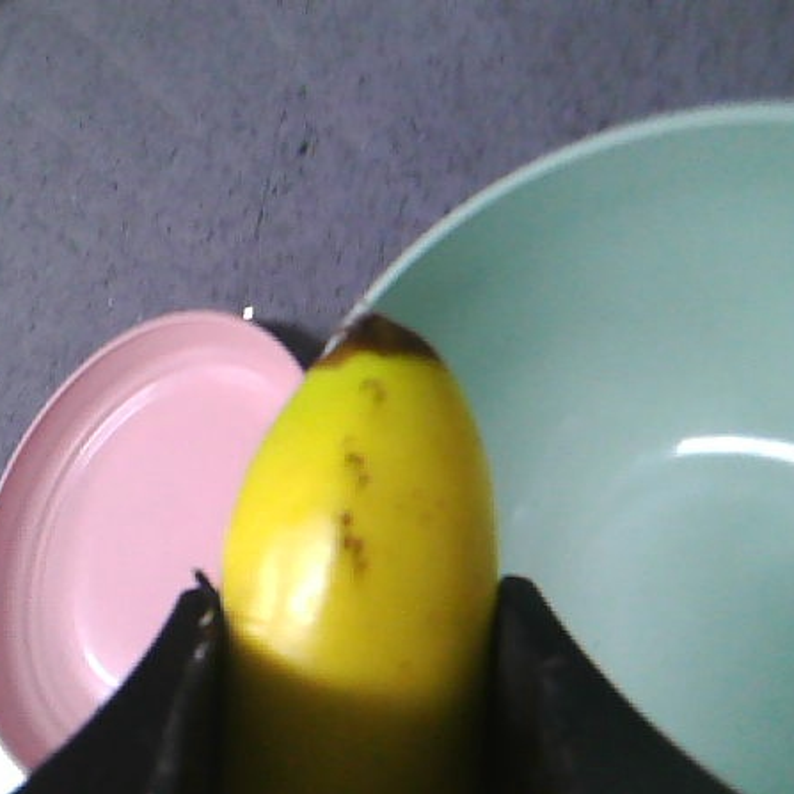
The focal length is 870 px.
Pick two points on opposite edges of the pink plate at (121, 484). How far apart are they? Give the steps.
Real size: about 20.1 cm
Edge pixels: (15, 758), (198, 311)
Size in the image = sqrt((198 - 15)^2 + (758 - 311)^2) = 483 px
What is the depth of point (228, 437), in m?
0.384
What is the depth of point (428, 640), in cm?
9.3
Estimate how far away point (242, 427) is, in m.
0.381
